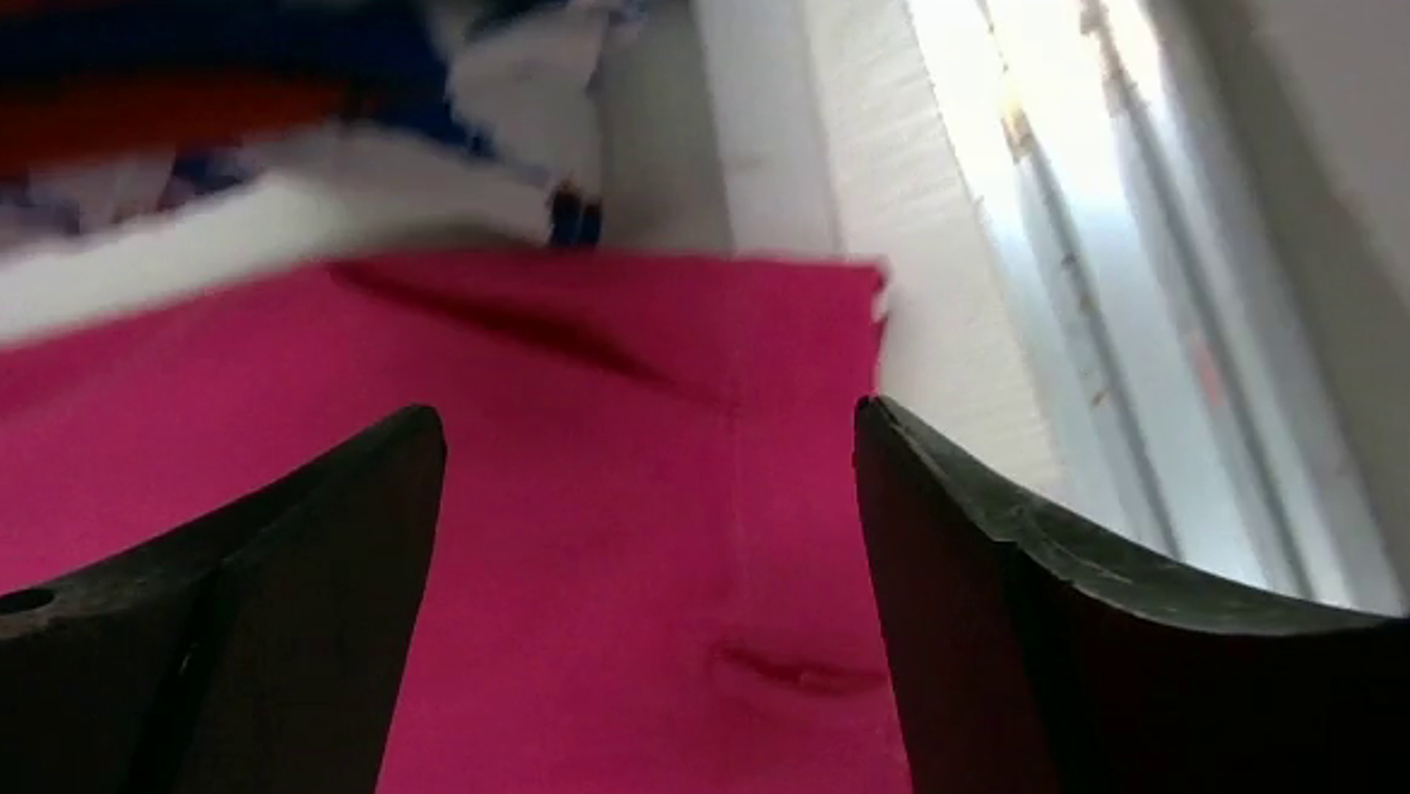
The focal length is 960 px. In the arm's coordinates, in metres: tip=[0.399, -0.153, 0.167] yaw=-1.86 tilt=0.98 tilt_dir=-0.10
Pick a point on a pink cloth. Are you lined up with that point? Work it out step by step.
Pink cloth: at (583, 530)
Going straight down, the gripper lands at: (783, 399)
Offset right in the picture: about -0.063 m
Offset up in the picture: about -0.040 m
Picture right, in the arm's axes = (cos(yaw), sin(yaw)) = (cos(-1.86), sin(-1.86)) = (-0.285, -0.958)
Picture up, in the arm's axes = (-sin(yaw), cos(yaw)) = (0.958, -0.285)
Move = offset right * picture right + offset up * picture up = -0.063 * (-0.285, -0.958) + (-0.040) * (0.958, -0.285) = (-0.020, 0.072) m
Target = tip + move = (0.399, -0.153) + (-0.020, 0.072) = (0.379, -0.081) m
Length of the move = sqrt((-0.020)^2 + 0.072^2) = 0.075 m
Lined up (within 0.02 m)? 0.075 >= 0.02, so no
